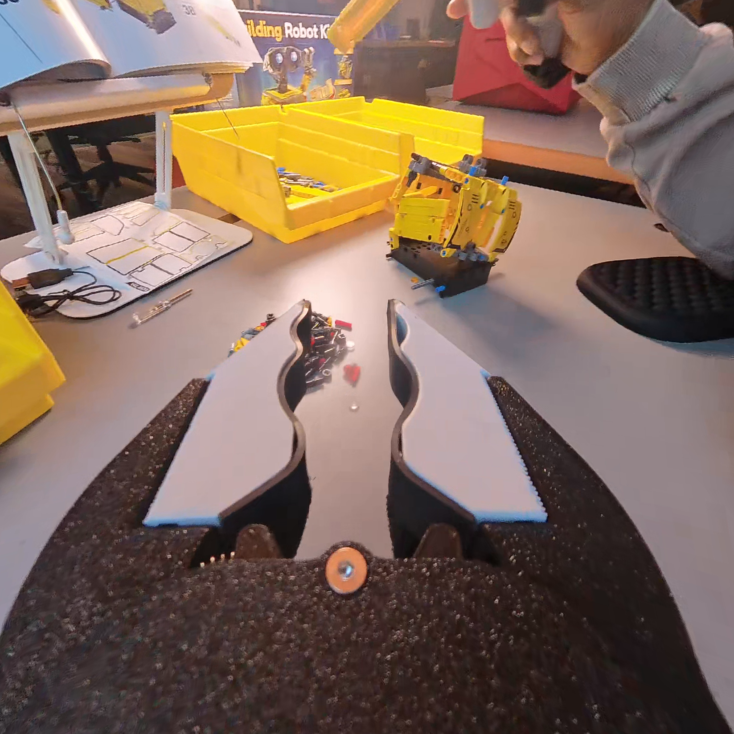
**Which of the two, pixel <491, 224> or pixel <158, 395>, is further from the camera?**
pixel <491, 224>

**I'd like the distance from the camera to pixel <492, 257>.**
37.0 cm

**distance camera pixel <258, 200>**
42.0 cm

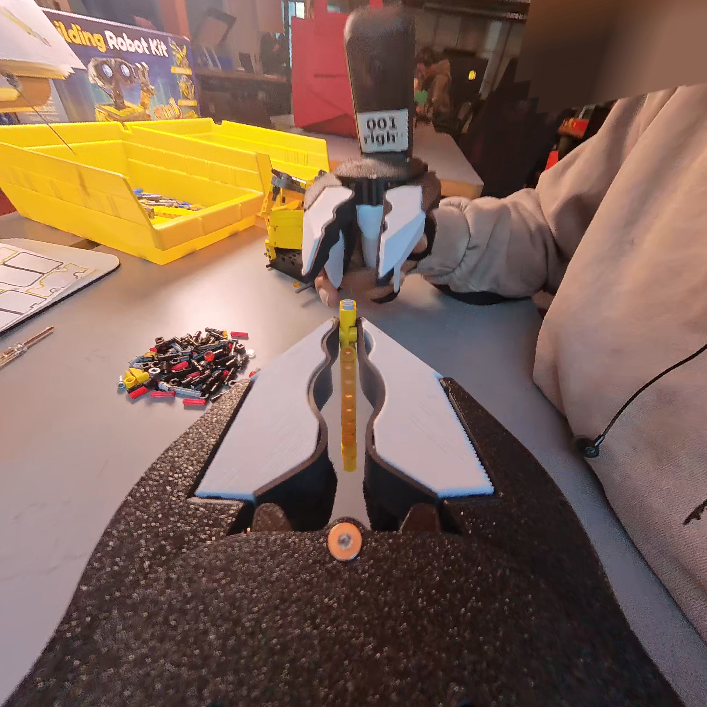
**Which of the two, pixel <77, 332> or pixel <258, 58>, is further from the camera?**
pixel <258, 58>

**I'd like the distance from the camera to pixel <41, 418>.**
20.5 cm

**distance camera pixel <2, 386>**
22.0 cm

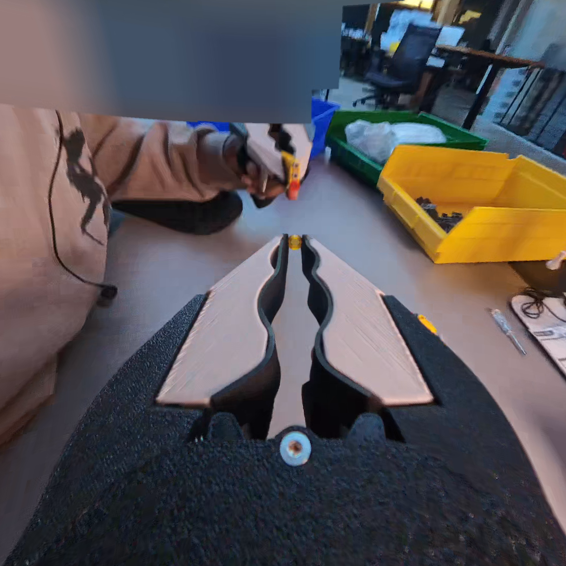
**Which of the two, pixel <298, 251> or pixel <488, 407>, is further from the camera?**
pixel <298, 251>

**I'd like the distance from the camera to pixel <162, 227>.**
39.2 cm

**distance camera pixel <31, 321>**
20.6 cm

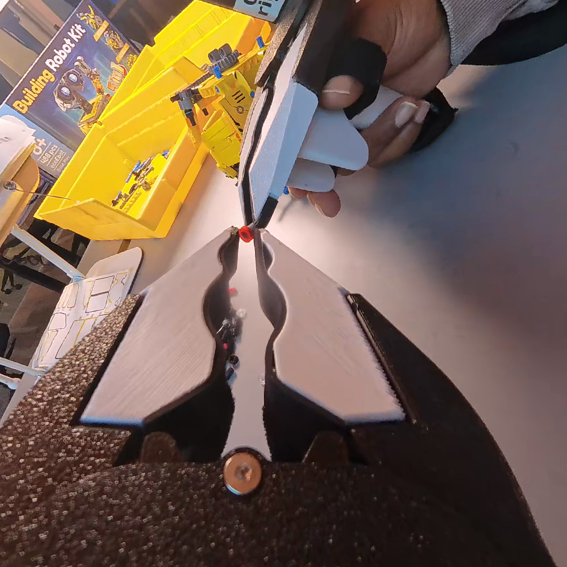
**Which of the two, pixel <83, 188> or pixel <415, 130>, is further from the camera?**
pixel <83, 188>

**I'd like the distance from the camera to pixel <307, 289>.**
10.1 cm

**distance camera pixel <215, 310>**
9.6 cm

